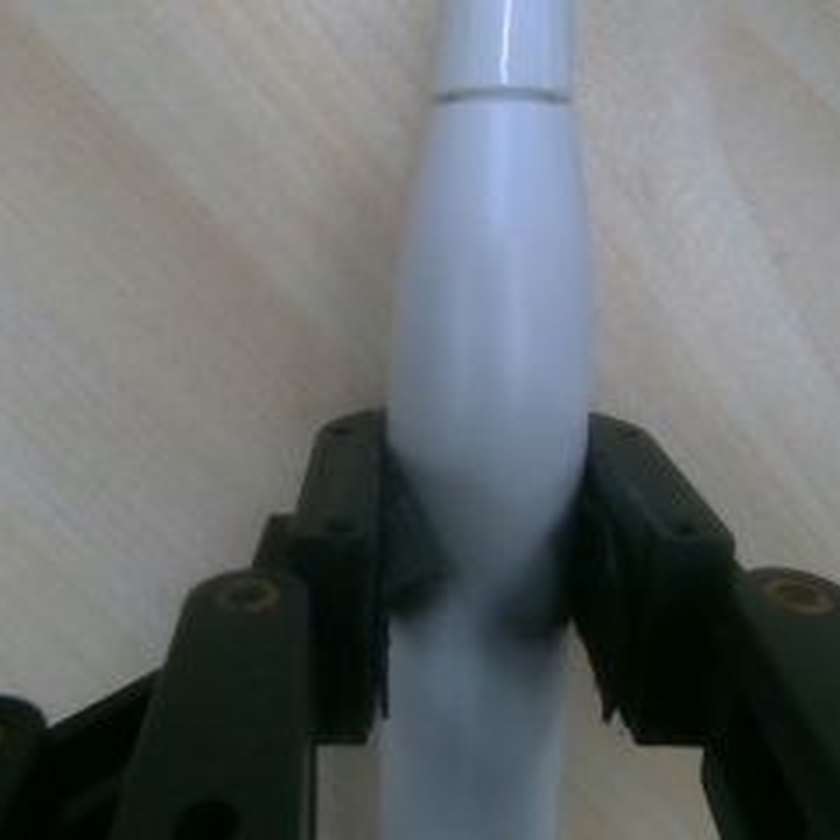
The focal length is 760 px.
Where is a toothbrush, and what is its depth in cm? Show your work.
Location: (491, 341)
Edges: (389, 418), (585, 422)
Span in the image = √((585 - 389)² + (422 - 418)²) = 196 px
Physical span ≈ 2.1 cm
Depth = focal length · physical span / span in the image = 760 · 2.1 / 196 = 8.1 cm
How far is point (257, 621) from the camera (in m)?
0.07
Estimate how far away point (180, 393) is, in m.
0.12
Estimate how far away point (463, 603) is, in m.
0.08
